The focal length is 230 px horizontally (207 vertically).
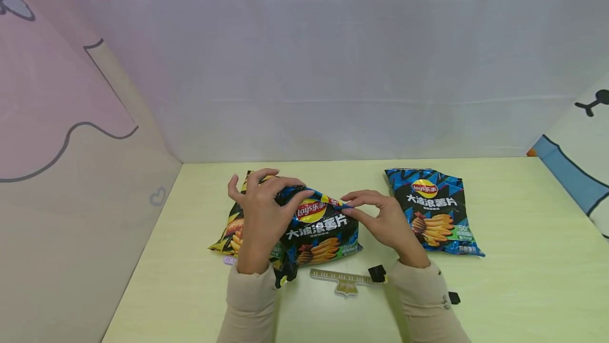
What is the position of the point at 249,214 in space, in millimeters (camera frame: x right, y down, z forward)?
(-81, 68, 324)

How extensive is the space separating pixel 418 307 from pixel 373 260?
147 mm

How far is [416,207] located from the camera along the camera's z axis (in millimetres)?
497

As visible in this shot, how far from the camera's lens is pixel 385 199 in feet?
1.224

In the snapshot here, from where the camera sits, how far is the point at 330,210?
405mm

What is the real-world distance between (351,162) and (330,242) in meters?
0.283

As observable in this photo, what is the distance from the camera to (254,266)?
0.312 metres

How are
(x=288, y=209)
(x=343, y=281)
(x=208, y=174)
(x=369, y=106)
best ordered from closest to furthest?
(x=288, y=209)
(x=343, y=281)
(x=369, y=106)
(x=208, y=174)

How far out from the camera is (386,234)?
358mm

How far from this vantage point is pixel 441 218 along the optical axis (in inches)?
18.82

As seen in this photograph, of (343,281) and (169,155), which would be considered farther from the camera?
(169,155)

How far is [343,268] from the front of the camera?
465 millimetres

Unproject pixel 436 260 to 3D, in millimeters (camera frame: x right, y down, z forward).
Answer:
(264, 198, 457)

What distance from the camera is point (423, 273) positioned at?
13.16 inches

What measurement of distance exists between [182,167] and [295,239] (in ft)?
1.425

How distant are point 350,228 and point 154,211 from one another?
1.523ft

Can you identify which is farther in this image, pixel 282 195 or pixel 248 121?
pixel 248 121

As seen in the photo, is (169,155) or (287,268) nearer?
(287,268)

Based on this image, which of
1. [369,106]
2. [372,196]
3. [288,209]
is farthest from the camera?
[369,106]

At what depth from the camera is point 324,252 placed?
1.423 feet

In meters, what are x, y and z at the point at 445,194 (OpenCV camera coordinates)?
(0.321, 0.058, 0.520)

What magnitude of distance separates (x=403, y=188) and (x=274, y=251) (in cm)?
33.0

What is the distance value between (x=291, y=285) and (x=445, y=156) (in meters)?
0.524
